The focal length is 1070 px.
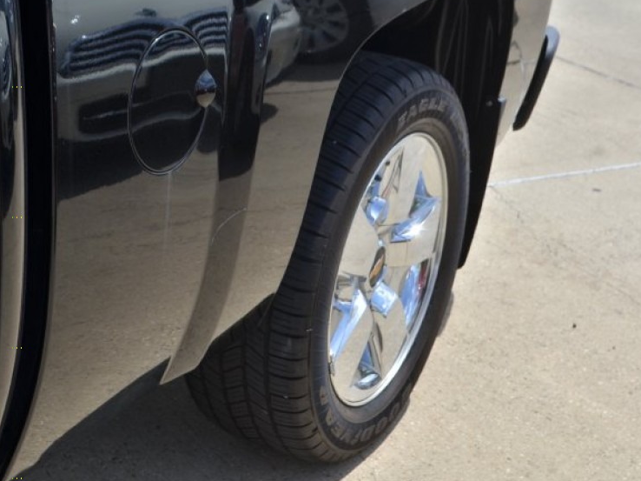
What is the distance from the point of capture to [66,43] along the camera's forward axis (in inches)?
52.1

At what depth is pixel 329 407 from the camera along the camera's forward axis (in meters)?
2.25

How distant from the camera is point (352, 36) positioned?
184 centimetres

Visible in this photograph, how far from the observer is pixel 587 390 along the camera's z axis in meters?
2.85

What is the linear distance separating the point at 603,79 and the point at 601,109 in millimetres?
540

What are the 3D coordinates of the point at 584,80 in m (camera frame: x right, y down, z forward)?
(1.35, -0.82, 5.52)

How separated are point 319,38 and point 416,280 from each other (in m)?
0.97

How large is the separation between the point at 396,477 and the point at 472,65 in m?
0.98

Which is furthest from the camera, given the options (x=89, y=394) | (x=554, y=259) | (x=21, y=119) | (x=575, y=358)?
(x=554, y=259)

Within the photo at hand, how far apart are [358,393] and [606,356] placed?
0.93 m

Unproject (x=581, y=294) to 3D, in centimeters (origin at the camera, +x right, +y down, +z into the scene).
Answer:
(80, 17, 333)

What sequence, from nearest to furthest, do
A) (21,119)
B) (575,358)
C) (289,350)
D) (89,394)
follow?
(21,119) → (89,394) → (289,350) → (575,358)

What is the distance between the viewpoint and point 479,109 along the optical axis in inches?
103

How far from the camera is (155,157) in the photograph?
1490mm

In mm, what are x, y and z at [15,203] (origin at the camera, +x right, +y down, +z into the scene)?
(-380, -46, 1320)

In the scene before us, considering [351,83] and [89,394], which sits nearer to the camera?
[89,394]

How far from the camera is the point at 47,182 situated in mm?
1378

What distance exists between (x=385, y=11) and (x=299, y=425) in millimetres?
850

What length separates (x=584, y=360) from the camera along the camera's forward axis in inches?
118

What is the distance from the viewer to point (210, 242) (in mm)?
1667

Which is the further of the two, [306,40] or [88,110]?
[306,40]

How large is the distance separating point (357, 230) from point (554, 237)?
166 cm

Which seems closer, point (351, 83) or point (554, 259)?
point (351, 83)
